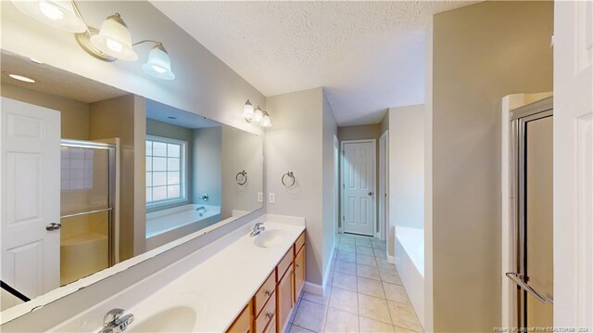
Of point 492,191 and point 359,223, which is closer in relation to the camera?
point 492,191

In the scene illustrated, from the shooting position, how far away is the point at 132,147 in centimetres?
93

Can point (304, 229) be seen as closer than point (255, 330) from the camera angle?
No

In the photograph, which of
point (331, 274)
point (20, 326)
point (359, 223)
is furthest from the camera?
point (359, 223)

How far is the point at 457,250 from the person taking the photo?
1.08m

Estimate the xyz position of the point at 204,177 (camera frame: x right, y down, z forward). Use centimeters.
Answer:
(-75, 9, 145)

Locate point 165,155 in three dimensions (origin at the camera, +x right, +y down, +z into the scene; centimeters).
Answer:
(-84, -7, 116)

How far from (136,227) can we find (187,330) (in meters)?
0.57

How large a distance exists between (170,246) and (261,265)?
57cm

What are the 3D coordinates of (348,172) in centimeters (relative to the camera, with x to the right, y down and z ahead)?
(115, 12, 395)

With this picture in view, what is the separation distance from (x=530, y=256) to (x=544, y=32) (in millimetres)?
1181

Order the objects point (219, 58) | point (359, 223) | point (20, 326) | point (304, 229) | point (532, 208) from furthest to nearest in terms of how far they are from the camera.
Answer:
1. point (359, 223)
2. point (304, 229)
3. point (219, 58)
4. point (532, 208)
5. point (20, 326)

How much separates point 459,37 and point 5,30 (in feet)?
6.64

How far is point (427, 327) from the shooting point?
120 centimetres

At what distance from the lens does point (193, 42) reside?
130cm

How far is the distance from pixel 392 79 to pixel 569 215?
1853 millimetres

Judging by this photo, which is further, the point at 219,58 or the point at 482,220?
the point at 219,58

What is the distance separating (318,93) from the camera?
2.04 metres

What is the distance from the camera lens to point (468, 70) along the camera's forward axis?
1.06m

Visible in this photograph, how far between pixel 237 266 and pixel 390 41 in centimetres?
195

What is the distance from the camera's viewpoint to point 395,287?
2152mm

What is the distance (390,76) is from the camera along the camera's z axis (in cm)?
185

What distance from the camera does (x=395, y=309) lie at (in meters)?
1.81
